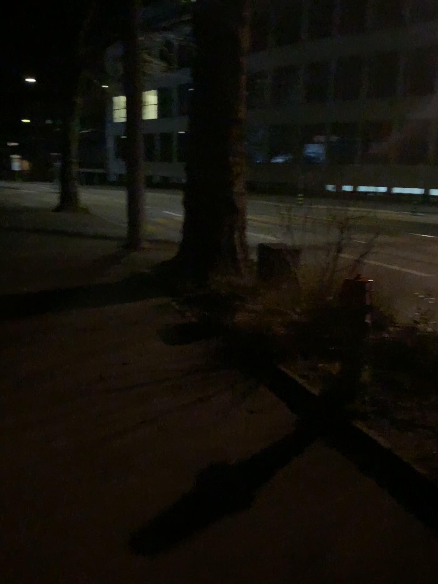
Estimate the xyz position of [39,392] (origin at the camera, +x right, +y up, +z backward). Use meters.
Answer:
(-1.25, -0.74, -3.38)

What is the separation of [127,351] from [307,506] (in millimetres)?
2323

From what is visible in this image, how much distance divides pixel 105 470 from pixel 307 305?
2.48 m

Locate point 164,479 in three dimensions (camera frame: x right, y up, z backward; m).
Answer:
(-0.27, -0.97, -2.43)

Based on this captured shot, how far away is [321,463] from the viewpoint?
2.60 meters

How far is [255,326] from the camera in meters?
4.39

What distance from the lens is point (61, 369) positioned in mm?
3777

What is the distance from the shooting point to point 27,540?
2.01 meters

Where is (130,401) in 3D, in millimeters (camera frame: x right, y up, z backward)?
(-595, -783, -3285)

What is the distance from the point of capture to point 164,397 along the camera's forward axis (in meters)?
3.37

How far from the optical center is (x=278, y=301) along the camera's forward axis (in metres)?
4.50

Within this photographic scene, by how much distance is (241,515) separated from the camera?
2.19m

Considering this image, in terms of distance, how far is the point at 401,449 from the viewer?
8.56 ft

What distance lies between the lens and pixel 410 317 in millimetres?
4258

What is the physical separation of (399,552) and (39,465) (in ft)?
5.78
